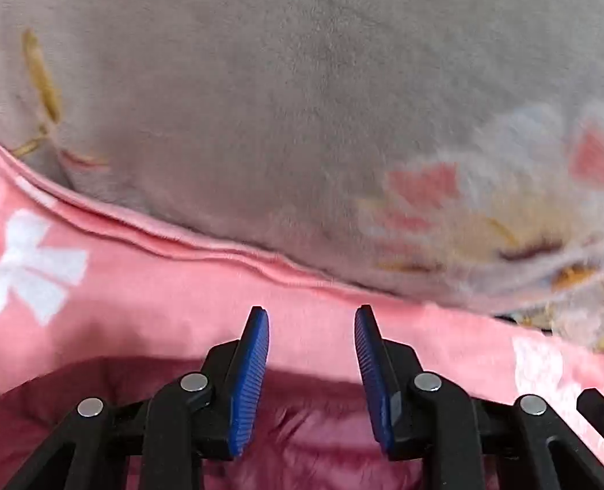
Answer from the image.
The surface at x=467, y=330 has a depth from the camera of 375 millimetres.
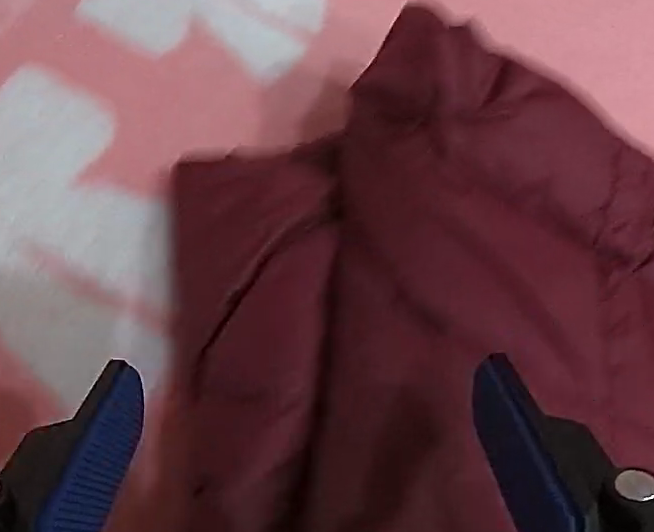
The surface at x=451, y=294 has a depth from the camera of 154 millimetres.
